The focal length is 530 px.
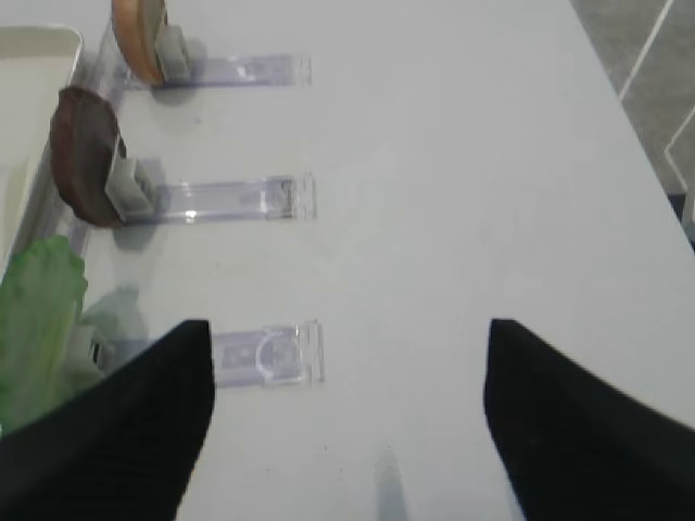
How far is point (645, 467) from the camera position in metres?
0.06

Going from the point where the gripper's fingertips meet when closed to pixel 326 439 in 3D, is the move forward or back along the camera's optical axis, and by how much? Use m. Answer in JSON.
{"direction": "forward", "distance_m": 0.187}

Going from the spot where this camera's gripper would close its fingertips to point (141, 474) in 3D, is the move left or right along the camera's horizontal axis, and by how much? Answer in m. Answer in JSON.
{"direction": "left", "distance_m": 0.032}

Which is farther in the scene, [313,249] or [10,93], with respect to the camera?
[10,93]

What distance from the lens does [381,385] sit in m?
0.33

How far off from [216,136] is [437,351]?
252 millimetres

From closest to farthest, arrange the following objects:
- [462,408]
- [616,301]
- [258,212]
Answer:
[462,408], [616,301], [258,212]

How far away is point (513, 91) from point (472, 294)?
21.3cm

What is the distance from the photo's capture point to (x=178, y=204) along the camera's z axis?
1.321ft

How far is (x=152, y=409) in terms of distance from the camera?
0.290 feet

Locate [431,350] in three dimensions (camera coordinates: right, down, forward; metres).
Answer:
(0.052, 0.068, 0.340)

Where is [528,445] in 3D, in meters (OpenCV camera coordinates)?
(0.033, 0.037, 0.098)

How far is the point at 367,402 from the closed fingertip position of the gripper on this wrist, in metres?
0.21

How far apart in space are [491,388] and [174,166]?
36.4 cm

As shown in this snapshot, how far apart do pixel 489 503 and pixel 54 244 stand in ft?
0.90

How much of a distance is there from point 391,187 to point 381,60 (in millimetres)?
153

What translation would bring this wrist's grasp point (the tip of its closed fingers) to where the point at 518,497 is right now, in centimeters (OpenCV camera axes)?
(3.3, 2.4, -1.8)

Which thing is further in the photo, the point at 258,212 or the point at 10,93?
the point at 10,93

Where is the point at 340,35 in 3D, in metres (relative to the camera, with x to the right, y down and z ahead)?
(-0.010, -0.203, 0.519)

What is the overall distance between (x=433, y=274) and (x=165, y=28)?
0.30m

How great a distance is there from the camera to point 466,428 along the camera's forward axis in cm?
31.3

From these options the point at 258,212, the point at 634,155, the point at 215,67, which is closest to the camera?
the point at 258,212

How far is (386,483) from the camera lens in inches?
11.66

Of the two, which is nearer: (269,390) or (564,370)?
(564,370)

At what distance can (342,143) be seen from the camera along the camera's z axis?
43.9 cm

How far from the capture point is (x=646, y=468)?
6.3cm

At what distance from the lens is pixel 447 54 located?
0.50m
